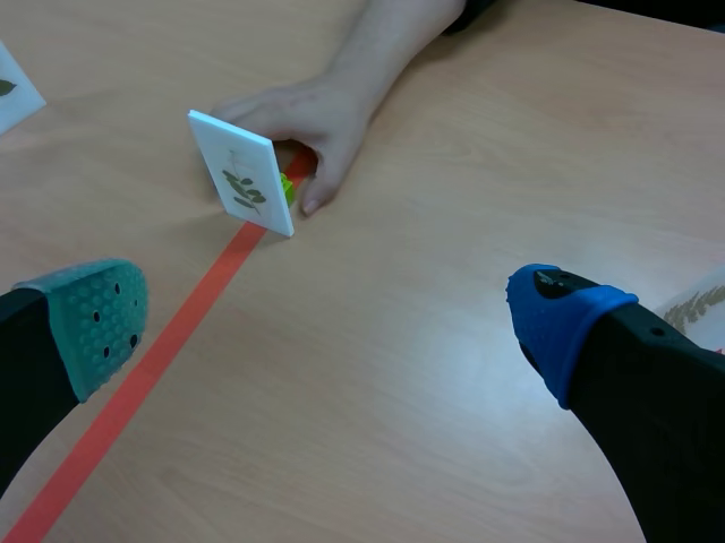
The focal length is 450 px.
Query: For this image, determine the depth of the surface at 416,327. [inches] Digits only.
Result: 12.5
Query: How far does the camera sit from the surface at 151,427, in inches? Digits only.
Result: 11.3
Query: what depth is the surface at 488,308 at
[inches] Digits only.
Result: 12.7
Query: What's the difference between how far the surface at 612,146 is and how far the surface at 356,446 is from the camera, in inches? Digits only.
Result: 4.5
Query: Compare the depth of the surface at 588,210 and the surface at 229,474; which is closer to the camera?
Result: surface at 229,474
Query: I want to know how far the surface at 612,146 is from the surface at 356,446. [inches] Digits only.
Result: 13.3
